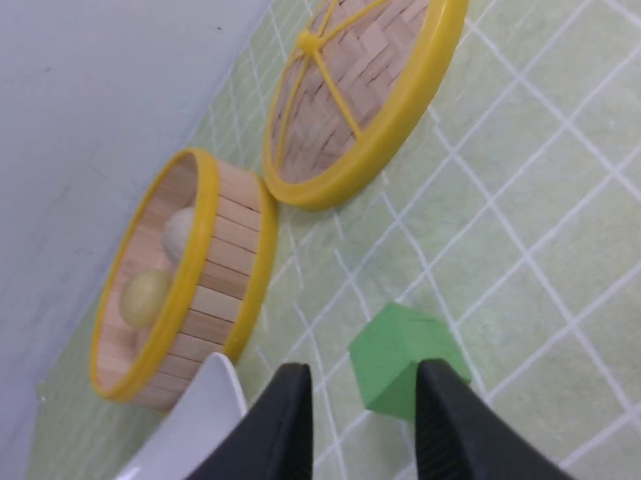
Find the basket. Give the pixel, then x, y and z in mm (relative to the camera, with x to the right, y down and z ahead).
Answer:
(228, 267), at (-57, 17, 369)

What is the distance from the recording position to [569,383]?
0.201 metres

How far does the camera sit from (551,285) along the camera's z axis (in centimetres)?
22.0

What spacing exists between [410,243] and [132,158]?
19.02 inches

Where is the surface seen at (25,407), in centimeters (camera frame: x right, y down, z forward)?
(-39.0, 22.1, 80.2)

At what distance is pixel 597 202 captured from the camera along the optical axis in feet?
0.711

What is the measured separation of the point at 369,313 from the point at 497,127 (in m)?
0.107

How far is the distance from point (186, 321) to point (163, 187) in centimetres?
15.0

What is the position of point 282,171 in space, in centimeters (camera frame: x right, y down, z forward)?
(-2.4, -4.4, 38.5)

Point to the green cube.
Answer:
(394, 353)

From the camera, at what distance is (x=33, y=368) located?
2.571ft

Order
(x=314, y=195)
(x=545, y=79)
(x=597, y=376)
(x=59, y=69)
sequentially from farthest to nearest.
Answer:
(x=59, y=69)
(x=314, y=195)
(x=545, y=79)
(x=597, y=376)

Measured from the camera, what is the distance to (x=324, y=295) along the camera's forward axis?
33.7 centimetres

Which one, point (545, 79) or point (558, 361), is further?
point (545, 79)

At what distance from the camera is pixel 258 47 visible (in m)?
0.605

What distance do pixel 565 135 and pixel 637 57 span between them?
0.120 ft

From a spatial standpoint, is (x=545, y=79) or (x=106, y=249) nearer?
(x=545, y=79)

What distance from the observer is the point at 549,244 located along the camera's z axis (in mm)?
227

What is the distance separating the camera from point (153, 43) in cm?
64.9
